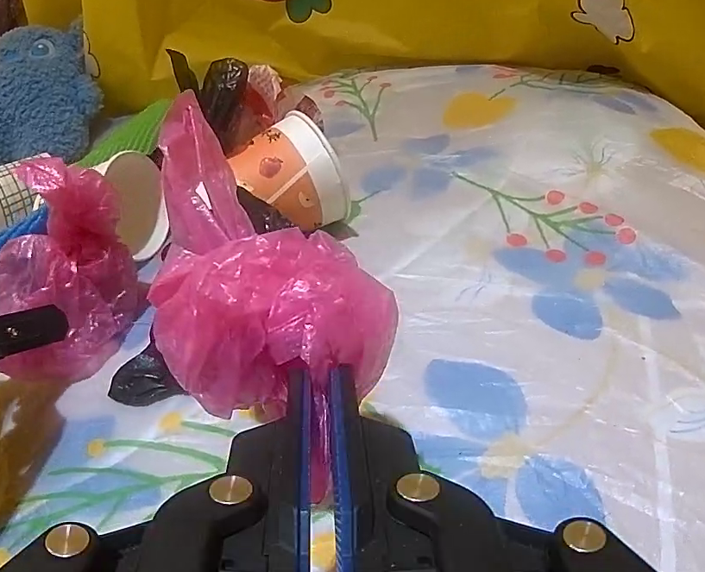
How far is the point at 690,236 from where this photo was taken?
0.27m

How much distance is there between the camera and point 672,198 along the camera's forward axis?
295 mm

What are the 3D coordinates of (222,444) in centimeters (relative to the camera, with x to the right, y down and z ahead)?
(-5.1, 6.4, 20.1)

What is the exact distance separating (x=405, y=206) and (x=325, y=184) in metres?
0.07

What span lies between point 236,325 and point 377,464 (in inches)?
1.97

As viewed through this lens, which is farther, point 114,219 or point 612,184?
point 612,184

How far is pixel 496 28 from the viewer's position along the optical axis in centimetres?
43.3

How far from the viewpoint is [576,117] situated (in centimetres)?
37.2

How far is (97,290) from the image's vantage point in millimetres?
243

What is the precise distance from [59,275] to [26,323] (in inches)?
1.41

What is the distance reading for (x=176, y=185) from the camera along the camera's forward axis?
146 mm

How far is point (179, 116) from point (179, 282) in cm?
5.4

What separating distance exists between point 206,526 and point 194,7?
54.4cm

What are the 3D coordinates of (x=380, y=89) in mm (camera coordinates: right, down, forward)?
(27, -180, 465)

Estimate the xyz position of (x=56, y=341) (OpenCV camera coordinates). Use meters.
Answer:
(-0.138, 0.028, 0.222)

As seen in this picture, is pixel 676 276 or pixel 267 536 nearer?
pixel 267 536

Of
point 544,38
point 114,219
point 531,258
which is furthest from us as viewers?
point 544,38

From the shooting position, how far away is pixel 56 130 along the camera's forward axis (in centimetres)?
44.7

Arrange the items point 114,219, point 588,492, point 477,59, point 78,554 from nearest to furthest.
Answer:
1. point 78,554
2. point 588,492
3. point 114,219
4. point 477,59

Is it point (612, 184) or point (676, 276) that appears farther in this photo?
point (612, 184)

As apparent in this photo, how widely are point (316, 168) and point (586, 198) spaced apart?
0.17m

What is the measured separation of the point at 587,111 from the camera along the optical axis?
378mm

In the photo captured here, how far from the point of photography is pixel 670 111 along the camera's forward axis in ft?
1.26
